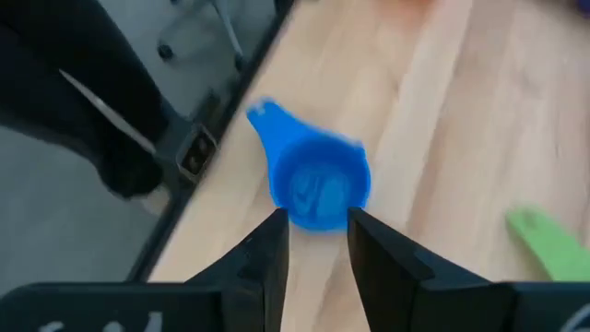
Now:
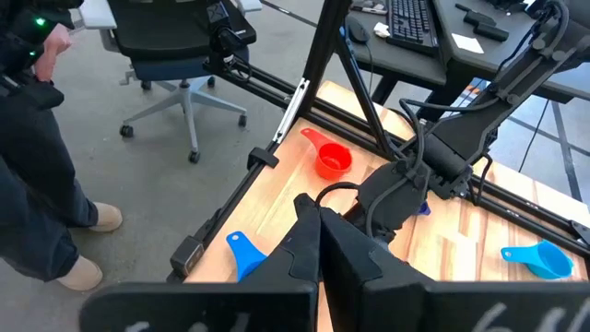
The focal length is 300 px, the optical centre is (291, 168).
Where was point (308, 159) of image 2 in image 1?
out of view
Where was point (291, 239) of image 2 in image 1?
on the gripper
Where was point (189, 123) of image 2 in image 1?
[226, 22]
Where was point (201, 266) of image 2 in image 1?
[217, 166]
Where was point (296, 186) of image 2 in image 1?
[358, 17]
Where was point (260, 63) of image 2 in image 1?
out of view
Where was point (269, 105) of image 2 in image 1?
out of view
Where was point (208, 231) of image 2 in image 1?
[220, 111]
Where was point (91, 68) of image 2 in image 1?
out of view
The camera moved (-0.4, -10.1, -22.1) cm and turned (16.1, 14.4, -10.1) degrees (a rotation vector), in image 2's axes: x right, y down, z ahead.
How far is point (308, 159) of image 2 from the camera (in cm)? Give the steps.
In image 1: out of view, so can't triangulate
Depth ≈ 66.6 cm
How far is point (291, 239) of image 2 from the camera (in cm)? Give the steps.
In image 1: it moves with the camera, so can't triangulate
Depth ≈ 7.8 cm
